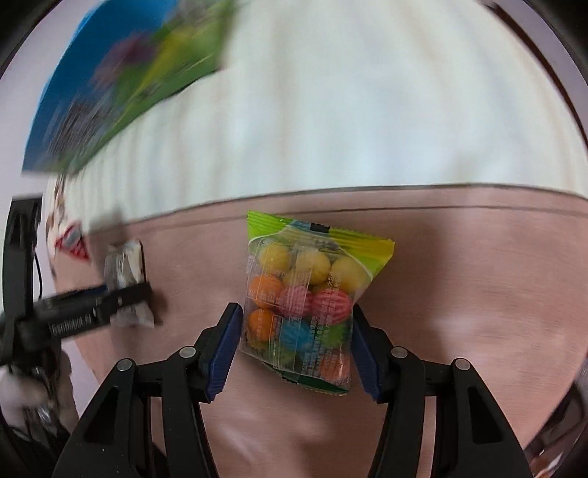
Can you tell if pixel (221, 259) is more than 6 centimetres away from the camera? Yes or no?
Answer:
Yes.
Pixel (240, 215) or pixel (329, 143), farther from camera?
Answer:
Pixel (240, 215) sits farther back.
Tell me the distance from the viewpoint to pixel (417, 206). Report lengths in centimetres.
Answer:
The camera is 8.8 centimetres from pixel (417, 206).
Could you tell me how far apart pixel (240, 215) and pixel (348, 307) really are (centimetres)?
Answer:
It's about 7.2 centimetres.
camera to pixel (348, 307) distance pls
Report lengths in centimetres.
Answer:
I'd estimate 8.8 centimetres.
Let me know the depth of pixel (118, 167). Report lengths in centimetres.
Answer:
Maybe 15.9 centimetres.
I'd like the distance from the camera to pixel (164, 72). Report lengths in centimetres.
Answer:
About 9.7 centimetres.
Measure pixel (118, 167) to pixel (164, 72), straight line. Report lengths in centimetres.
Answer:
It's about 10.9 centimetres.
